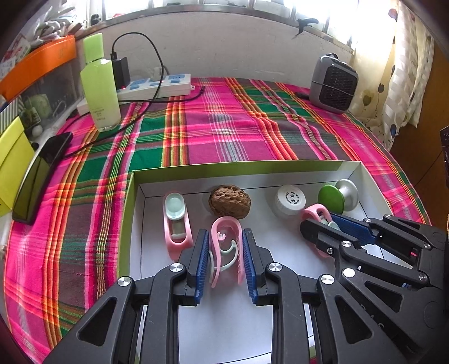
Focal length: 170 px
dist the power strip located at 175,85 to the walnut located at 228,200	10in
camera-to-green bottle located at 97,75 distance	6in
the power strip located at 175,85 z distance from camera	10in
